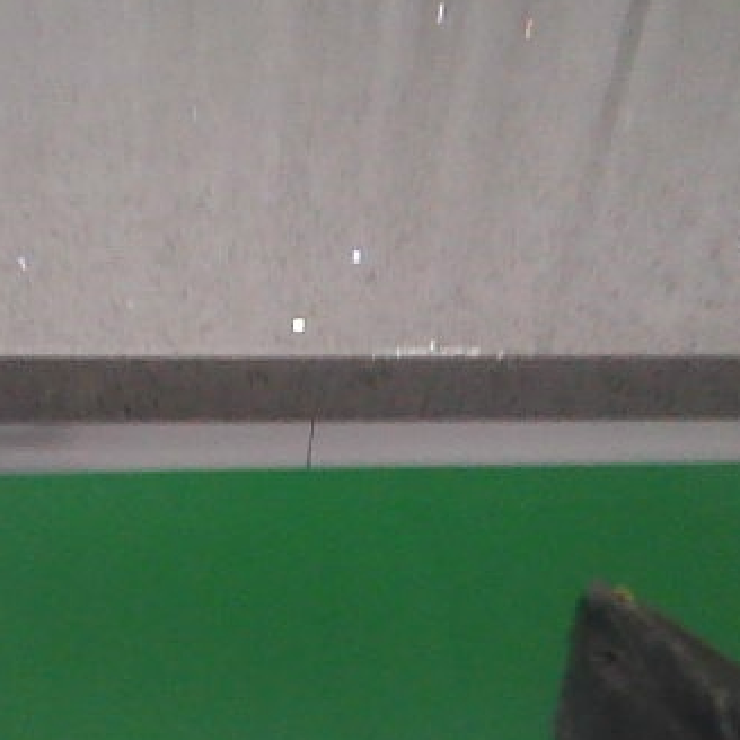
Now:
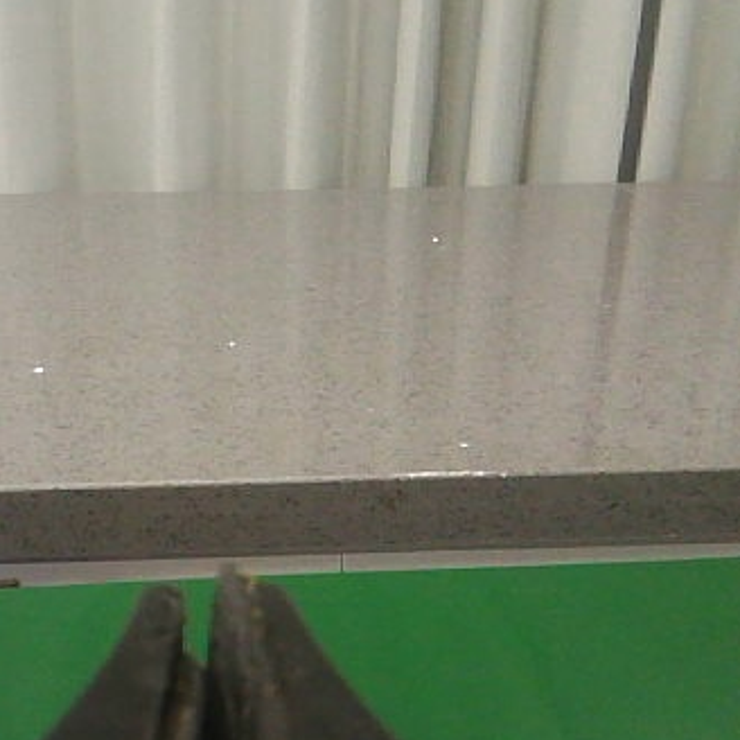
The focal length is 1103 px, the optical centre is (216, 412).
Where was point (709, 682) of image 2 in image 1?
[705, 624]
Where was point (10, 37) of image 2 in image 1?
out of view
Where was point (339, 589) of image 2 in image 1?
[308, 490]
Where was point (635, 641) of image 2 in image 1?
[628, 569]
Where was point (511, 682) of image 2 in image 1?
[490, 618]
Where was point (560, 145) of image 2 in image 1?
out of view
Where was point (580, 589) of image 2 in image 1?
[574, 499]
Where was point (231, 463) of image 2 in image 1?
[194, 327]
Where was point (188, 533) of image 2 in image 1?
[143, 404]
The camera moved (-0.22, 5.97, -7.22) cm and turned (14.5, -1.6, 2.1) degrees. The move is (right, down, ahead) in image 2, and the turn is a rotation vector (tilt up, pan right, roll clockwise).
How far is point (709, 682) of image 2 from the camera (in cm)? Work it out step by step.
Match in image 1: (705, 624)
Lens distortion: small
Without the rotation = (705, 624) rotated by (-14.5, 1.6, -2.1) degrees = (800, 919)
Shift in y = 919 - 682 = 237 px
Pixels from centre = 919 - 412 = 507 px
Depth = (focal length · move down - pixels from centre · move ahead) / shift = (1103 · 5.97 - 507 · (-7.22)) / 237 = (6584.91 - (-3660.54)) / 237 = 10245.45 / 237 = 43.2 cm
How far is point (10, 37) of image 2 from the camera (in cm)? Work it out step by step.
Match in image 1: out of view, so can't triangulate
Estimated depth ≈ 104.5 cm
